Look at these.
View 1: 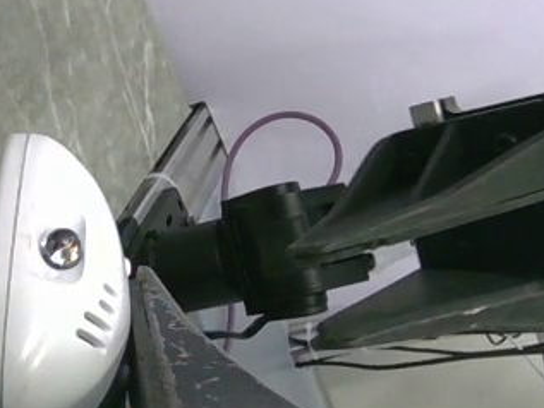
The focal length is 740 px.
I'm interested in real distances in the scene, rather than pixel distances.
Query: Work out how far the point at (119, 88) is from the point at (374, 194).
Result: approx. 404 millimeters
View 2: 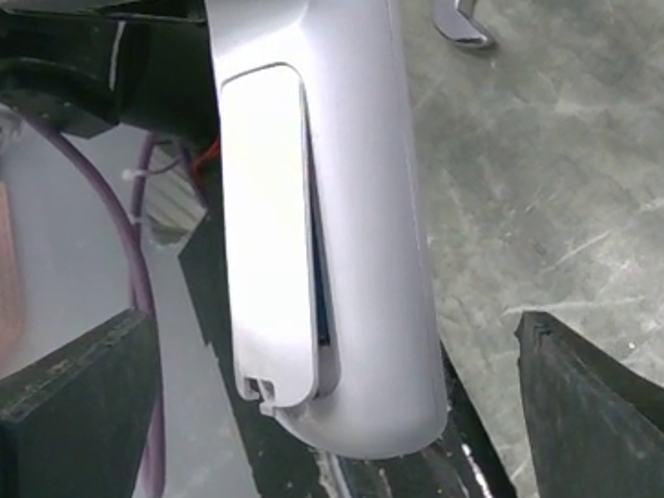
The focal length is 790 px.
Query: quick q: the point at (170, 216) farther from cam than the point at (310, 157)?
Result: yes
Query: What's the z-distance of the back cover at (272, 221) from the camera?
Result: approx. 143 millimeters
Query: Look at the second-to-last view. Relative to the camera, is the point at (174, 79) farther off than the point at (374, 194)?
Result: yes
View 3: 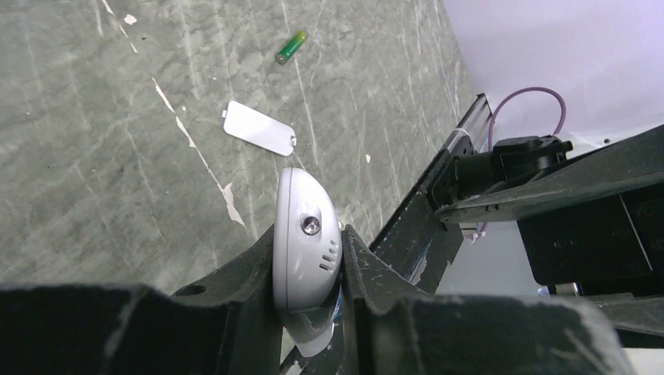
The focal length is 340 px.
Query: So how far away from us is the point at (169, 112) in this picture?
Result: approx. 219 millimeters
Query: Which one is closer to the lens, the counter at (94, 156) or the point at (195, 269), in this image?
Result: the counter at (94, 156)
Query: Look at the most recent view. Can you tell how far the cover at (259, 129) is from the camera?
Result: approx. 266 millimeters
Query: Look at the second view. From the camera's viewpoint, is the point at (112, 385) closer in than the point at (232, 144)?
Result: yes
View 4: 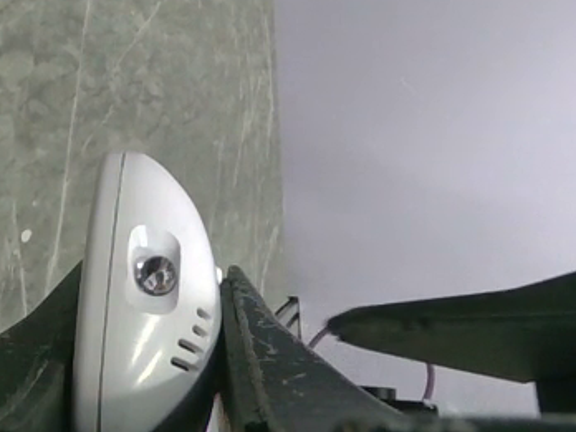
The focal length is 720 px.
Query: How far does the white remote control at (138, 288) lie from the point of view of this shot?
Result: approx. 94 millimeters
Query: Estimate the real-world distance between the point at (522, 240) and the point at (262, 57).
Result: approx. 332 millimeters
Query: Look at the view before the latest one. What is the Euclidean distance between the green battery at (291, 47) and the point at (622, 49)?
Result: approx. 585 millimeters
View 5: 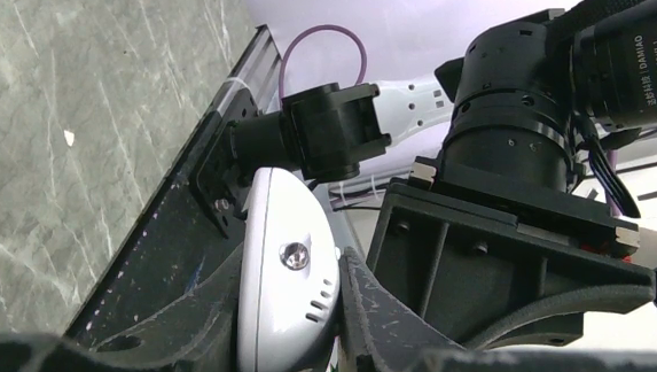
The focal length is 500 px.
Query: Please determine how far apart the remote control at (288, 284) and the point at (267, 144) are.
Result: approx. 392 millimeters
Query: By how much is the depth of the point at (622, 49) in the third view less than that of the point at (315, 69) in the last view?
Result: 203 millimeters
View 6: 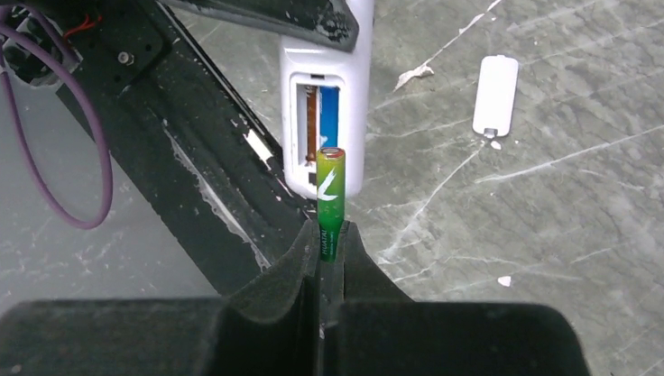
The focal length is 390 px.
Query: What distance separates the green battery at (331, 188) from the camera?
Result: approx. 136 millimeters
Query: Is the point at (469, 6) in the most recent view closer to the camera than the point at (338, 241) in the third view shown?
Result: no
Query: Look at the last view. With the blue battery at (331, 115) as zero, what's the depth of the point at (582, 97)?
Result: approx. 85 millimeters
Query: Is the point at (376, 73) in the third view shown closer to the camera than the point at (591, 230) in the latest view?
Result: no
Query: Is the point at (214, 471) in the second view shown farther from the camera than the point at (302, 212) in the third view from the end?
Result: no
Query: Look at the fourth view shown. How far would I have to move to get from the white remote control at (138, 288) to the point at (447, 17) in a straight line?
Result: approx. 739 millimeters
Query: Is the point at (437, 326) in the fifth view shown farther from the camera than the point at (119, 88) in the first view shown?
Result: no
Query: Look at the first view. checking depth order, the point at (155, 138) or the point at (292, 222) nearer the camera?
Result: the point at (292, 222)
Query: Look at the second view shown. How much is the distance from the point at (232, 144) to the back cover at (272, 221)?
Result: approx. 18 millimeters
